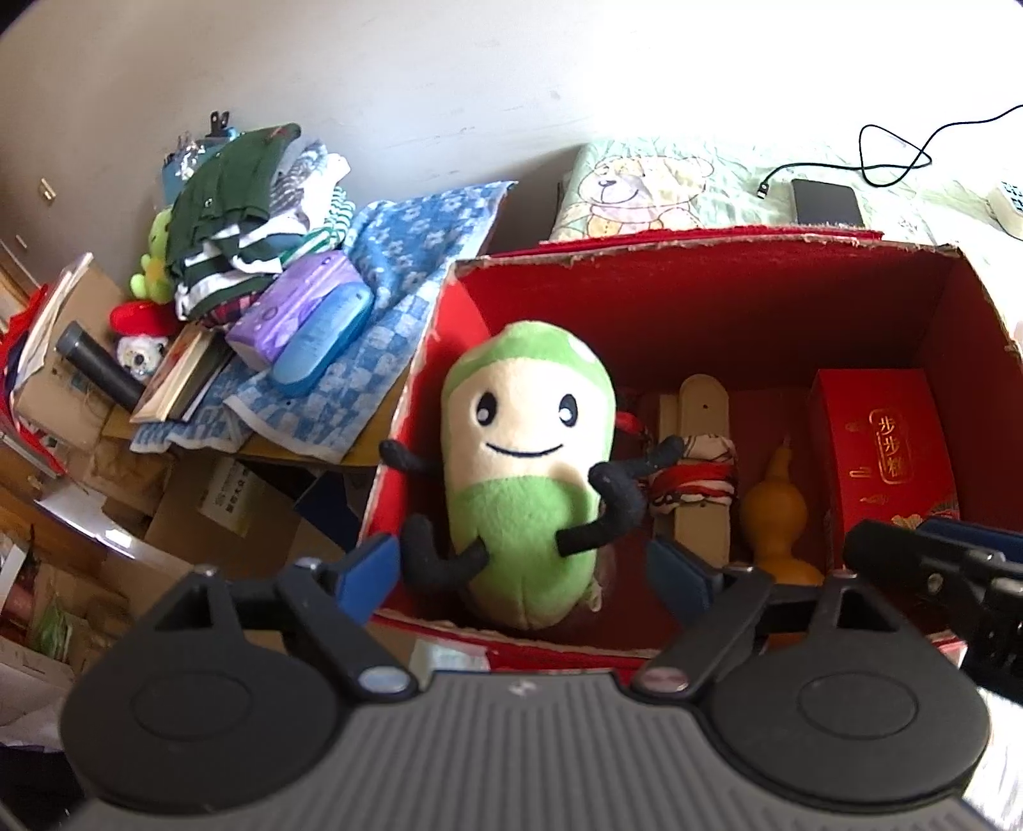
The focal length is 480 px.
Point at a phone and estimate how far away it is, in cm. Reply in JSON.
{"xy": [822, 203], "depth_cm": 37.6}
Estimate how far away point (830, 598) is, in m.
0.075
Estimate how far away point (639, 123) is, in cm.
53.5
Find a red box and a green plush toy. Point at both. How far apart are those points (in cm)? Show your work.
Red box: at (879, 440), depth ~ 21.4 cm
Green plush toy: at (527, 402), depth ~ 18.6 cm
Difference across the image ~ 19.8 cm
Depth difference = 21.4 - 18.6 = 2.8 cm
Total distance = sqrt(difference across the image**2 + depth difference**2) = sqrt(19.8**2 + 2.8**2) = 20.0 cm
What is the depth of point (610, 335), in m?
0.278
